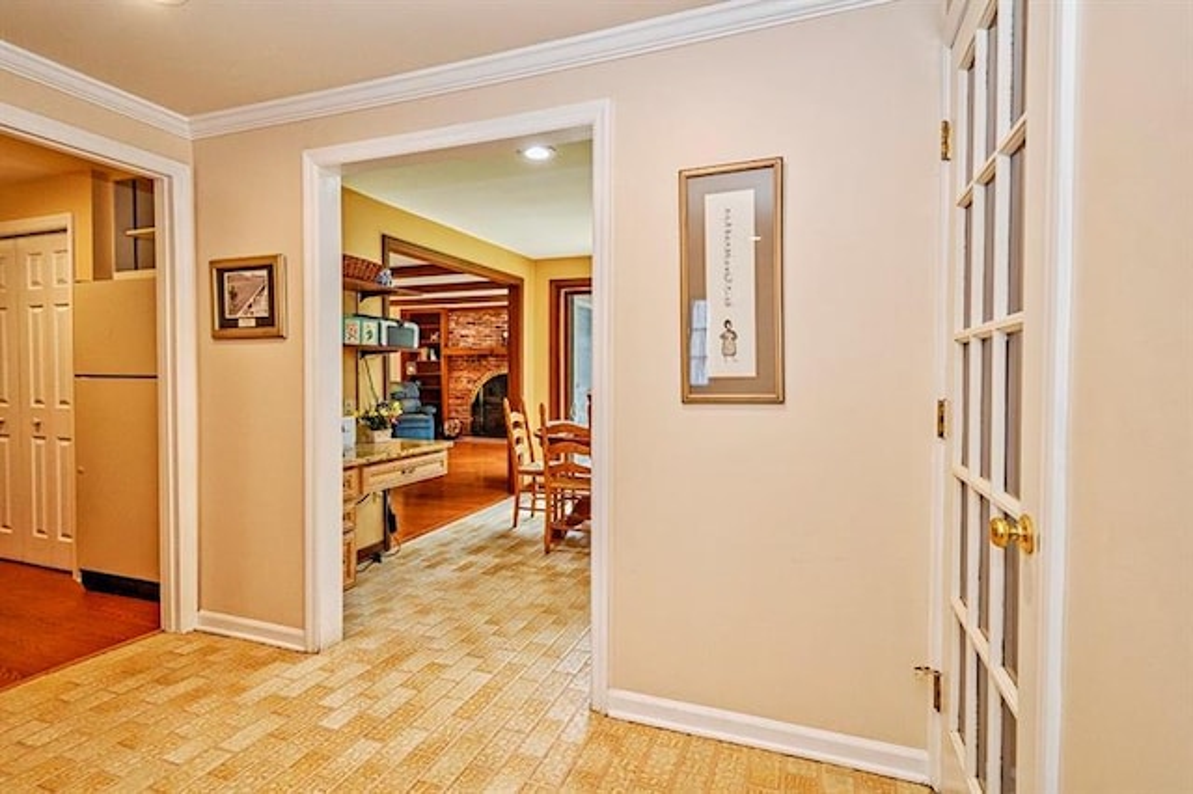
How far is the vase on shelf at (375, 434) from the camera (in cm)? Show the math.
Edge pixels: (357, 433), (392, 433)
Real span ~ 22.8 cm
Span in the image = 392 - 357 = 35 px
Focal length ~ 650 px
Distance = focal length * real span / span in the image = 650 * 22.8 / 35 = 423.4 cm
